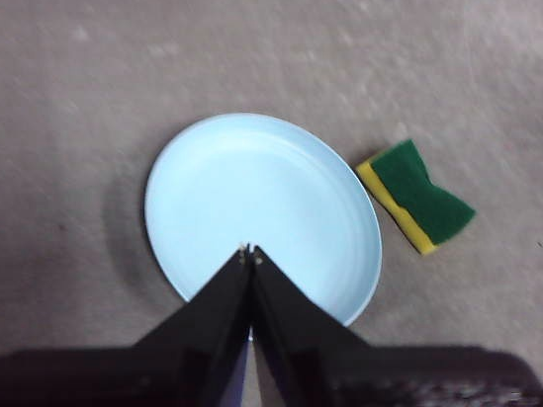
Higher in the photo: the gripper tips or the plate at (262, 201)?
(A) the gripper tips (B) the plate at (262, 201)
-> (B)
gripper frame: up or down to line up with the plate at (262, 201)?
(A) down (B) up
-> (A)
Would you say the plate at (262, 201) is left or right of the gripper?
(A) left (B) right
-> (B)
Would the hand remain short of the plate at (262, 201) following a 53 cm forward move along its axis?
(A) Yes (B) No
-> (B)
